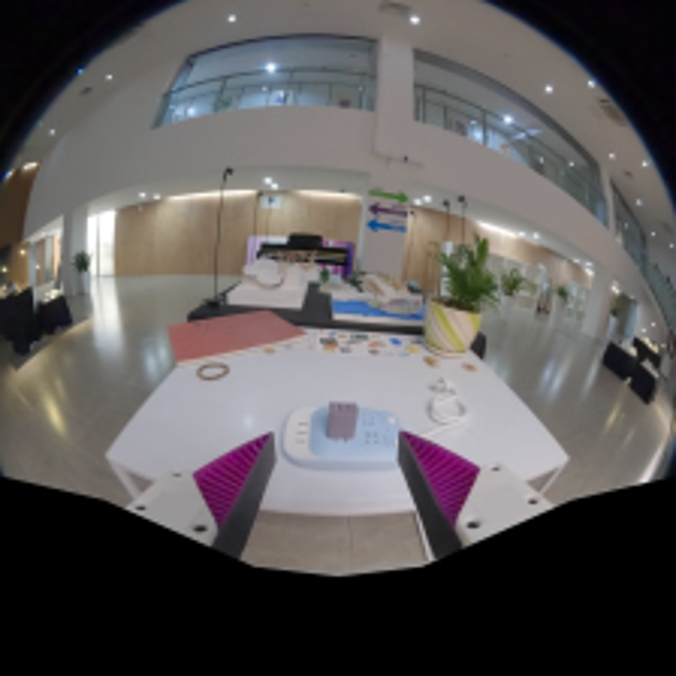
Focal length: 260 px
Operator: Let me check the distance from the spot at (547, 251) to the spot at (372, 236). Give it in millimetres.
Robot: That's roughly 6172mm.
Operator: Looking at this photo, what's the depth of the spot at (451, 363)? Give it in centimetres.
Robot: The spot at (451, 363) sits about 69.9cm away.
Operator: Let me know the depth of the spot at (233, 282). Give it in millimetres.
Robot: Estimated at 5174mm.
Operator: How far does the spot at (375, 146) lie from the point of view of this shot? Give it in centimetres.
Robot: Somewhere near 305.9cm.
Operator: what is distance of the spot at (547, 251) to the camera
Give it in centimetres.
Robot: I'd say 562.3cm.
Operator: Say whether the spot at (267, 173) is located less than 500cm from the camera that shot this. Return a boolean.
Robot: True
